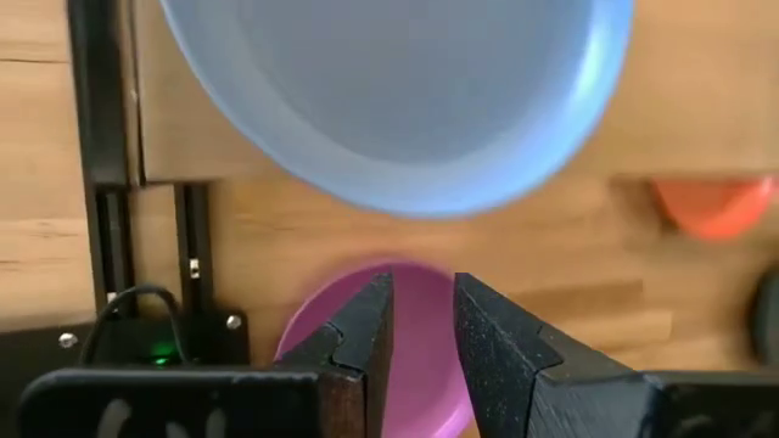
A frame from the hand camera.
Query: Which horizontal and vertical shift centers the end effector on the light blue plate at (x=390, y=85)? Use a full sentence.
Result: Depth aside, aligning with the light blue plate at (x=390, y=85) needs a move of 0.011 metres to the left and 0.052 metres up.
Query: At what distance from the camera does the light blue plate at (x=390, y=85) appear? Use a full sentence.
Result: The distance between the lens and the light blue plate at (x=390, y=85) is 0.190 metres.
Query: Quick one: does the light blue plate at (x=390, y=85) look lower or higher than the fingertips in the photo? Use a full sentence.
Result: The light blue plate at (x=390, y=85) is higher in the photo.
